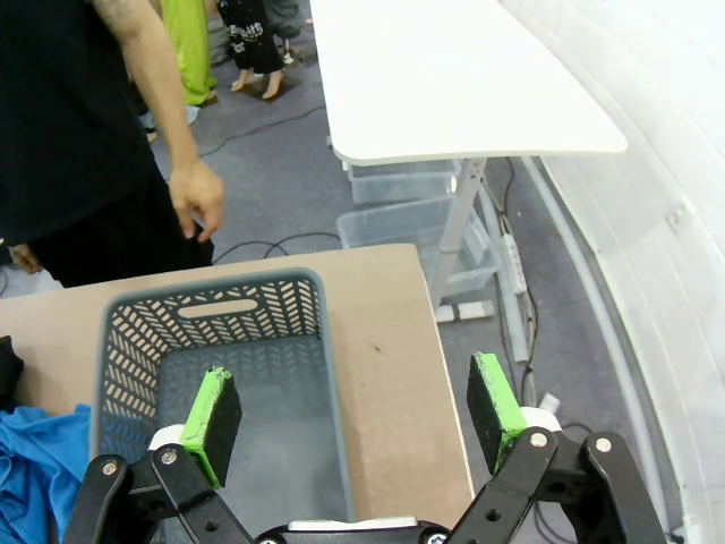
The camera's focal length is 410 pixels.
Where along the depth axis is the surface at <633, 380>, counting from the camera? (in cm) No need to be exact. Answer: 131
How far is the surface at <263, 70> away from the surface at <170, 356>? (in cm) No need to be exact. Answer: 210
what is distance of the surface at <444, 442> to the camera
(in cm) No need to be exact. Answer: 41
Which is farther out, the surface at <393, 253> or the surface at <263, 70>? Answer: surface at <263, 70>
In this image, which is closer: the surface at <170, 356> or the surface at <232, 73>? Answer: surface at <170, 356>
Find the distance between the surface at <444, 442> and the surface at <264, 414>. (in cm) No need to be exact. Answer: 20
